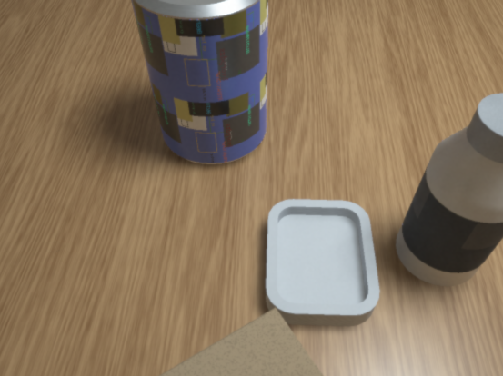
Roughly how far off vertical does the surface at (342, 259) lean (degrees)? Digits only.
90
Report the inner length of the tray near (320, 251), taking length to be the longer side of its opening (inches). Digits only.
2.5
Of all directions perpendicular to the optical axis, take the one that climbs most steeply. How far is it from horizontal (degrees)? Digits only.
41
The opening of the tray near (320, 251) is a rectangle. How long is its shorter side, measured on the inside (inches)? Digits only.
1.9
